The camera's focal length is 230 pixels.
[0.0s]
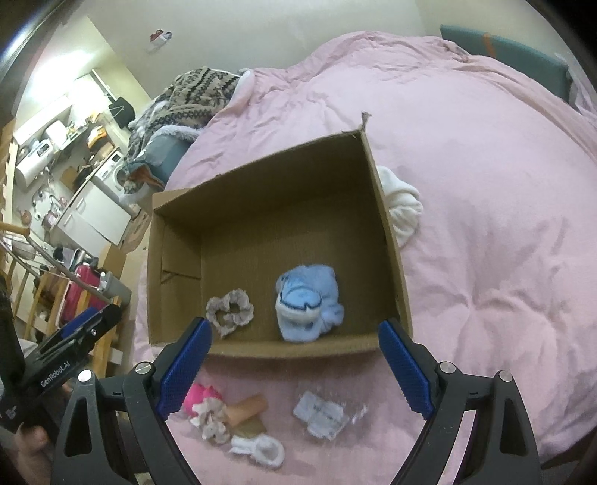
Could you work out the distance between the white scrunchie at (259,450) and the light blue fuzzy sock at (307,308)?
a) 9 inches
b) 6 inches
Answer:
b) 6 inches
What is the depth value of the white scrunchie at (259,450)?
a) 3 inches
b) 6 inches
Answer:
b) 6 inches
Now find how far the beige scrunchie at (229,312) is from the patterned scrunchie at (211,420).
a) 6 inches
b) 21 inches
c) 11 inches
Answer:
a) 6 inches
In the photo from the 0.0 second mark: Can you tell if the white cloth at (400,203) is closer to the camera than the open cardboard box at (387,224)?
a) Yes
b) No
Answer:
b) No
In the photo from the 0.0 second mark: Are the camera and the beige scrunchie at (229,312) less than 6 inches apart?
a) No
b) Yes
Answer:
a) No
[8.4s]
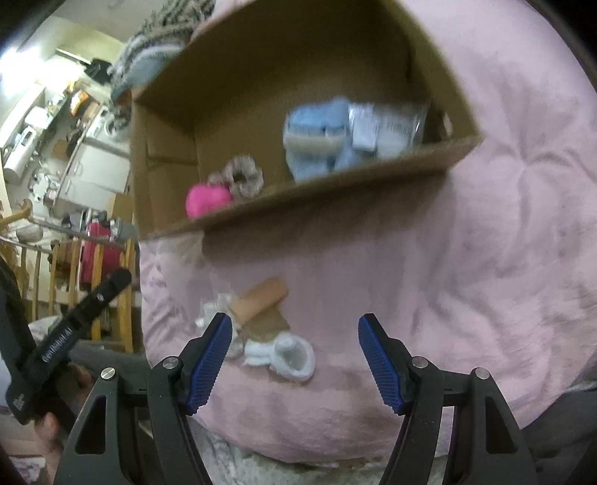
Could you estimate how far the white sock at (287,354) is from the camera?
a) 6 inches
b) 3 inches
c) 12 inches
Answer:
a) 6 inches
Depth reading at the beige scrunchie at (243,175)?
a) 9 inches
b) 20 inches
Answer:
a) 9 inches
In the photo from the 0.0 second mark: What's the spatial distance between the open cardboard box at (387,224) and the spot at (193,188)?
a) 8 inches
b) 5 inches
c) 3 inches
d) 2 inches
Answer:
a) 8 inches
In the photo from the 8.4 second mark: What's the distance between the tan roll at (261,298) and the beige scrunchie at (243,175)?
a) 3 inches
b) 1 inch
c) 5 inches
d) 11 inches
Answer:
c) 5 inches
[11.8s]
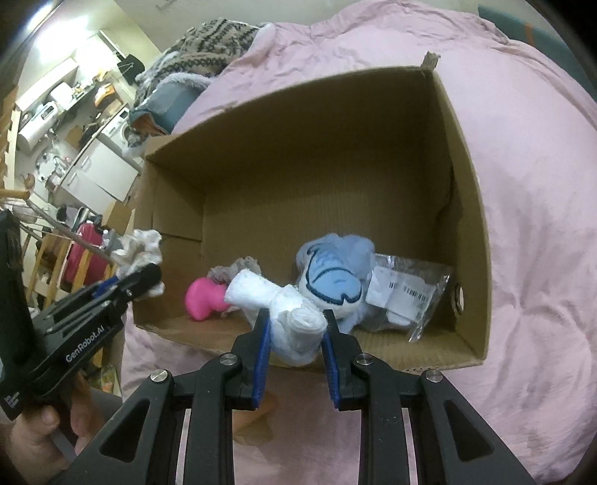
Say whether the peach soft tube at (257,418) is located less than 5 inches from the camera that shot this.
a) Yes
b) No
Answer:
b) No
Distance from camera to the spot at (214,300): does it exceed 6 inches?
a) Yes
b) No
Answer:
a) Yes
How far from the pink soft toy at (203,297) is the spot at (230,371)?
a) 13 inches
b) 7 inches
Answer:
b) 7 inches
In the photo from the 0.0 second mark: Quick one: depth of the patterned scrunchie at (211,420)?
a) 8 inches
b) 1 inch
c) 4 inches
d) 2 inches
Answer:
a) 8 inches
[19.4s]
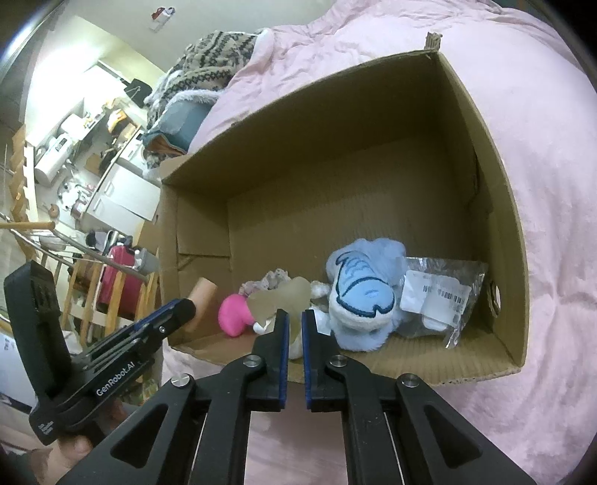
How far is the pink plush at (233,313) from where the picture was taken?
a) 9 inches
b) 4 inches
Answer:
a) 9 inches
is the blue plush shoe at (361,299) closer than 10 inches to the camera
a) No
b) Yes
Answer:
b) Yes
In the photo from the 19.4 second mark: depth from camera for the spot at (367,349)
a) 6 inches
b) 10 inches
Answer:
a) 6 inches
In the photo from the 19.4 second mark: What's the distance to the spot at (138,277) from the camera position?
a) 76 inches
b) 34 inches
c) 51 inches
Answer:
c) 51 inches
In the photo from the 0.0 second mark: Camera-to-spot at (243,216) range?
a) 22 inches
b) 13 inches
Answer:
b) 13 inches
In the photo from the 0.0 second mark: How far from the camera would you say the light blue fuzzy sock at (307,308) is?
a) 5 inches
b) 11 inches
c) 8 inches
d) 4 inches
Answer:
c) 8 inches
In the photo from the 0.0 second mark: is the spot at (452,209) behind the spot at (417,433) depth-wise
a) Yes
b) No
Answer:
a) Yes
